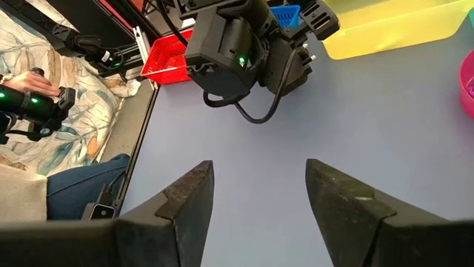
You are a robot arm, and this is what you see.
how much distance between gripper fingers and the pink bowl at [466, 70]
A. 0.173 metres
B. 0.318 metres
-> B
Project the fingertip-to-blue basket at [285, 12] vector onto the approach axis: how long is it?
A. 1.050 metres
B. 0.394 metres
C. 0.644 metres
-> B
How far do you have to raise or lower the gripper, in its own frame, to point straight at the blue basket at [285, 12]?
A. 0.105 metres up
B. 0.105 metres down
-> A
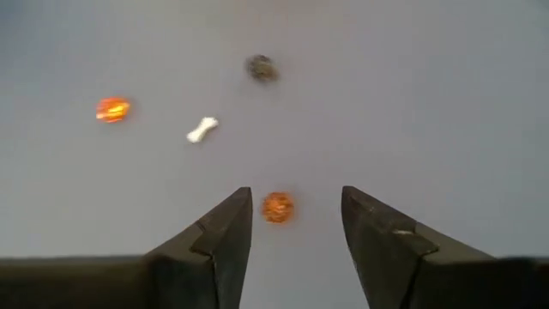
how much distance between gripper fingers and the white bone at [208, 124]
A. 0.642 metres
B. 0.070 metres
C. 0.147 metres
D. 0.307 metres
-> C
